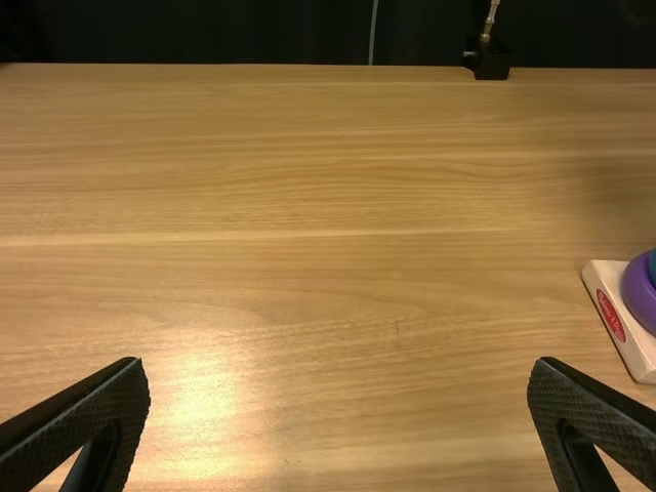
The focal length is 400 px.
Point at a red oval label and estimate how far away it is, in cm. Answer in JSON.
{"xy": [607, 306], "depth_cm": 25.1}
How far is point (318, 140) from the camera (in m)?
0.411
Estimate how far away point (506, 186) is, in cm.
36.5
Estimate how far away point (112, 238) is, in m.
0.297
